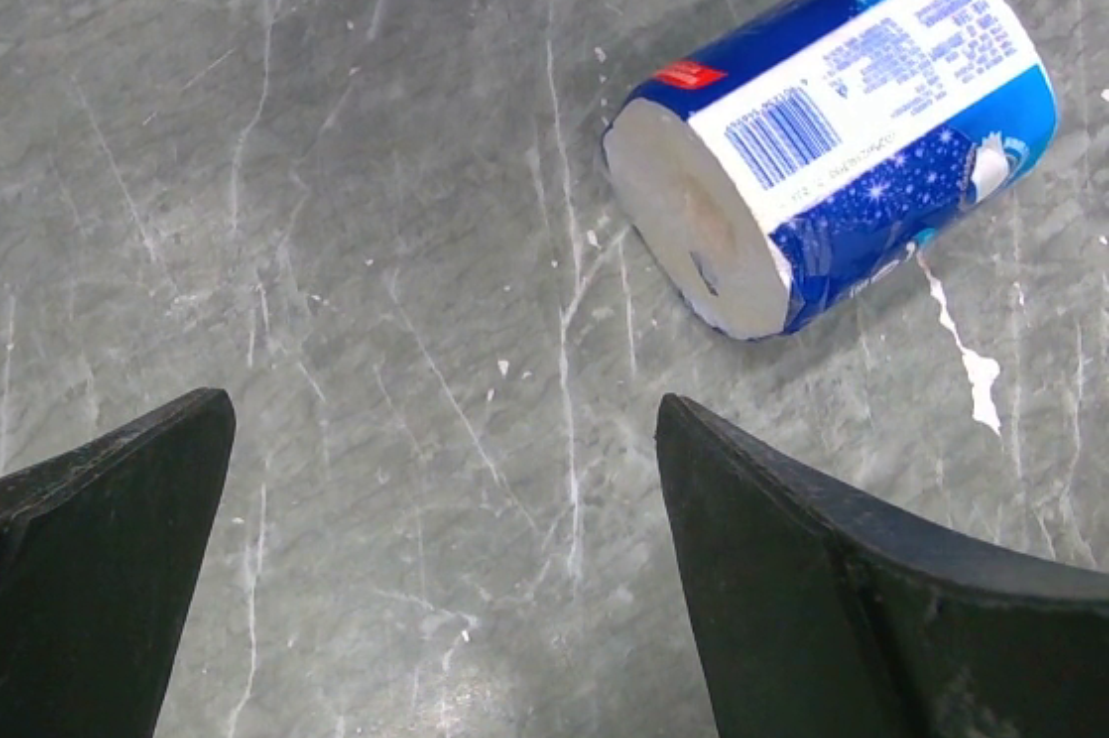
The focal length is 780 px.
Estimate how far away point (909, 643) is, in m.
0.070
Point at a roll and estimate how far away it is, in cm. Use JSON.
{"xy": [784, 165], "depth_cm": 23.5}
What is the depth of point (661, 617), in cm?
32.5
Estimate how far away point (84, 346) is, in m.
0.321
